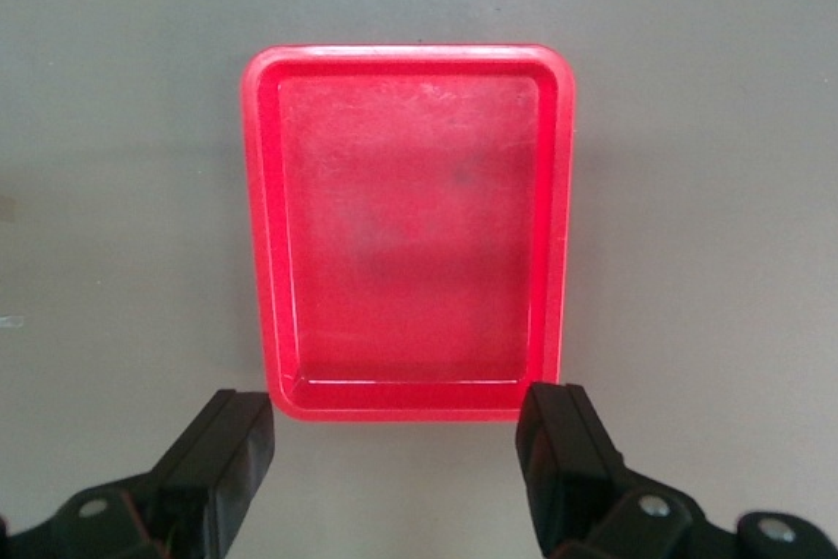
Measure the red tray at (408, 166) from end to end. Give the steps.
True size ≈ 32.9 cm
Edge pixels: (407, 47), (411, 419)
Size in the image = √((411 − 407)² + (419 − 47)²) = 372 px
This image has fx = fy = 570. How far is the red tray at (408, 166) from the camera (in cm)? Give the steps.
Distance = focal length × true size / size in the image = 570 × 32.9 / 372 = 50.4 cm
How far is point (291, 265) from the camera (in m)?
0.51
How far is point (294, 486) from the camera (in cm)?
57.5
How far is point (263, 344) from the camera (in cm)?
50.8
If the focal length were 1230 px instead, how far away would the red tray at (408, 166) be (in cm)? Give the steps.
Distance = focal length × true size / size in the image = 1230 × 32.9 / 372 = 108.8 cm
